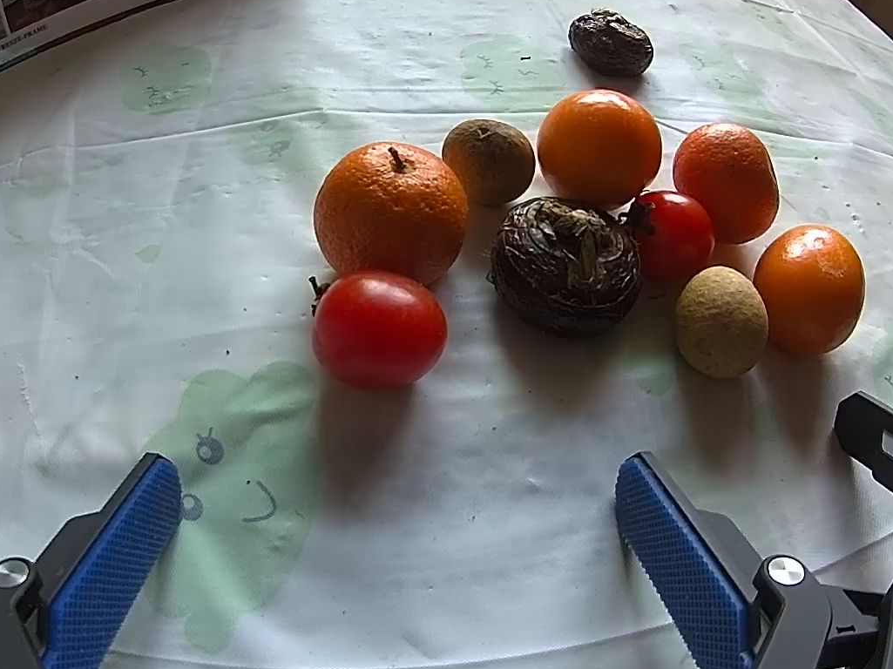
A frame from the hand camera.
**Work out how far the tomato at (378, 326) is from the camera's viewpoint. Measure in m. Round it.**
0.11 meters

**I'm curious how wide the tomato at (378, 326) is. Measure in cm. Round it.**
3 centimeters

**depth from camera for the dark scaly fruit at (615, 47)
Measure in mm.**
198 millimeters

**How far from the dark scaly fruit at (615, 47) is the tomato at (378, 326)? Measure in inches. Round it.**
7 inches

